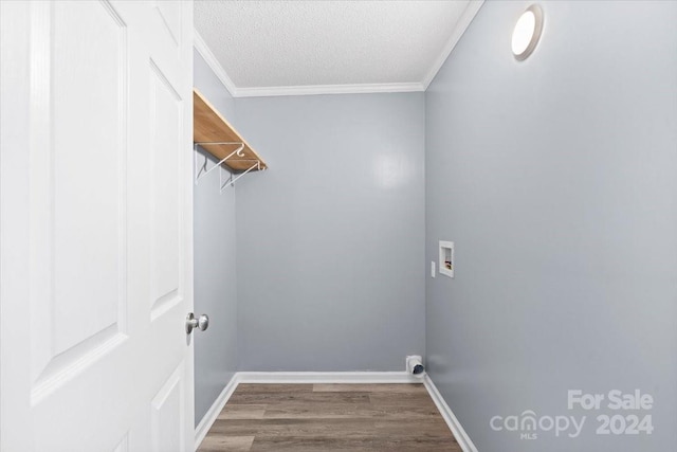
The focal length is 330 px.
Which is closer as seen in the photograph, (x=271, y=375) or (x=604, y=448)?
(x=604, y=448)

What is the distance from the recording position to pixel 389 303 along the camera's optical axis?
2.68m

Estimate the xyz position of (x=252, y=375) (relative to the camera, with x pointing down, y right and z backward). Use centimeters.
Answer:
(120, -70, -270)

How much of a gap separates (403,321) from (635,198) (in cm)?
204

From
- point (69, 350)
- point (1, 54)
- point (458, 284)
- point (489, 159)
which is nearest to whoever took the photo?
point (1, 54)

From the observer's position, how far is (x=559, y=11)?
3.56 ft

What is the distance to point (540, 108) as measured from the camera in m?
1.20

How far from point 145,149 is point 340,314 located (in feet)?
7.26

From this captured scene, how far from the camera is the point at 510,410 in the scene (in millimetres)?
1396

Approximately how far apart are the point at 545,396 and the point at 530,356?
140 mm

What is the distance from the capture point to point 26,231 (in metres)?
0.41

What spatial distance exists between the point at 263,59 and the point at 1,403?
2.33 m

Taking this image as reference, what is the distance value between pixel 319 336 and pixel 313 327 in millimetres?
85

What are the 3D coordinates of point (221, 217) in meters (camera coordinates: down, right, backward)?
(-0.06, -0.84, -2.40)

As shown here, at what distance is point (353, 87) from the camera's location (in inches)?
105

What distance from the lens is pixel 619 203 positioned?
2.86ft

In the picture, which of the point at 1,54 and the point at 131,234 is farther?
the point at 131,234

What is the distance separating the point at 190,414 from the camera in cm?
102

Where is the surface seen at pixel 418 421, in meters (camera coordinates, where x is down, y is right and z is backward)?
(1.25, 0.51, -2.14)

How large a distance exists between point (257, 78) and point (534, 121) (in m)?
2.01

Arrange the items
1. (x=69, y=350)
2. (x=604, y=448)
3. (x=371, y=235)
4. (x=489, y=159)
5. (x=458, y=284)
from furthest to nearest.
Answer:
1. (x=371, y=235)
2. (x=458, y=284)
3. (x=489, y=159)
4. (x=604, y=448)
5. (x=69, y=350)

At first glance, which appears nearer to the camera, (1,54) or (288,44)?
(1,54)

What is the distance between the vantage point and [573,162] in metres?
1.03
